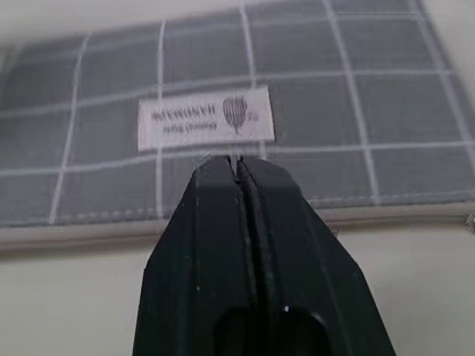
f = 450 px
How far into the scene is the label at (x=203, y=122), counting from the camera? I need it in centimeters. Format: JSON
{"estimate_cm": 18.2}
